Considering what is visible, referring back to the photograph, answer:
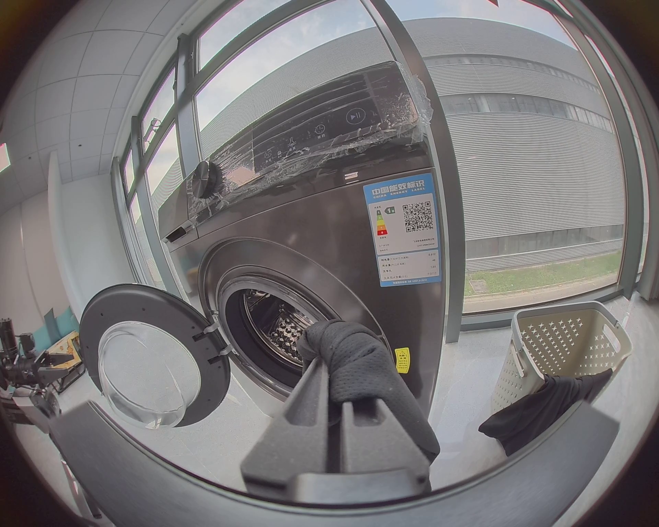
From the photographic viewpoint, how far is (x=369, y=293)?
20.6cm

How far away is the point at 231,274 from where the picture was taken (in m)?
0.306

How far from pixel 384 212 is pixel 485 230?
2.645 feet

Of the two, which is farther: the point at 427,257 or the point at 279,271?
the point at 279,271

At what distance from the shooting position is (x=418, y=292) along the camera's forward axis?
18.3 centimetres

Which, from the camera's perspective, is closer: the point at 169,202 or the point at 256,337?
the point at 169,202

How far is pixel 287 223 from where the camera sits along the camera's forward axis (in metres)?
0.210

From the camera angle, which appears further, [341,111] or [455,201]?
[455,201]

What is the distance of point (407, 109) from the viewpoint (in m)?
0.119

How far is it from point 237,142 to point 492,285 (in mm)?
1098

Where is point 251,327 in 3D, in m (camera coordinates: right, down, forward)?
(-0.218, 0.181, 0.460)

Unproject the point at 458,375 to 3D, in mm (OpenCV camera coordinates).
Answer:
(525, 460, 556)

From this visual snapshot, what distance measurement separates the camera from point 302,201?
0.193 meters

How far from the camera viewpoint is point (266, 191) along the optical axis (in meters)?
0.201

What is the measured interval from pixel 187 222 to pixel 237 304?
8.90 inches

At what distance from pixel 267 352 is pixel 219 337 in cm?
14.0

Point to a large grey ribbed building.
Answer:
(536, 138)

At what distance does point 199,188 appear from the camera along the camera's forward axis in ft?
0.747
